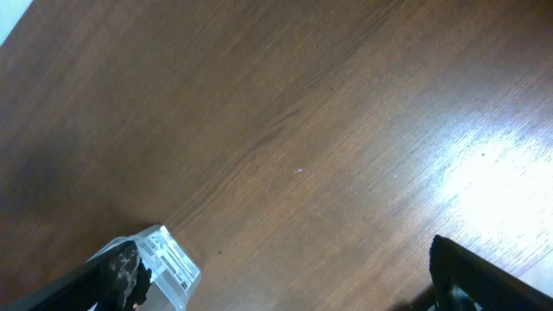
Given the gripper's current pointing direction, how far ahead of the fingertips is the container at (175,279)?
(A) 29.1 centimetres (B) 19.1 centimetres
(B)
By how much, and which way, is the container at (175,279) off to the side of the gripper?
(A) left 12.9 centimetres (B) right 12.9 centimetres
(A)
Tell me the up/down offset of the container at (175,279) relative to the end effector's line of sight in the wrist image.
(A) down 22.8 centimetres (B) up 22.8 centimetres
(A)
